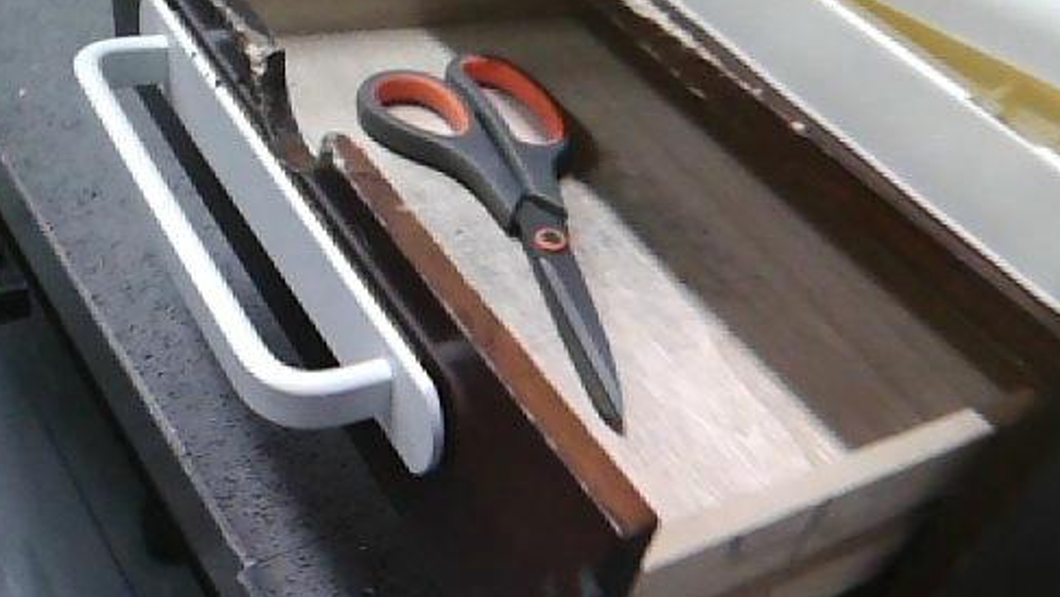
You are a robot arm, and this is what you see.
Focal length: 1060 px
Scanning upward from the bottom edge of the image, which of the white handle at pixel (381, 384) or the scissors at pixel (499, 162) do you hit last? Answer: the scissors
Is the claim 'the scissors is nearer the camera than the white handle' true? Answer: no
